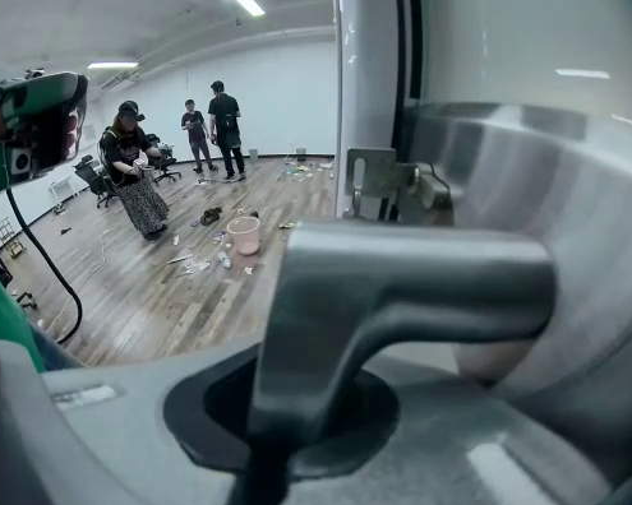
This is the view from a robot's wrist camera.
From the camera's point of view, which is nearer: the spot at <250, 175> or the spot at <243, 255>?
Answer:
the spot at <243, 255>
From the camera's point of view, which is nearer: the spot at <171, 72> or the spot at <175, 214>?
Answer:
the spot at <175, 214>
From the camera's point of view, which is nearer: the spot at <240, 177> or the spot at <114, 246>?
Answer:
the spot at <114, 246>
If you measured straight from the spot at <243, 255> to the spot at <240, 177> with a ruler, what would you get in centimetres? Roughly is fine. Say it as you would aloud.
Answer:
two hundred twelve centimetres
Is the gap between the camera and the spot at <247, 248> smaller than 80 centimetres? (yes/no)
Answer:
no
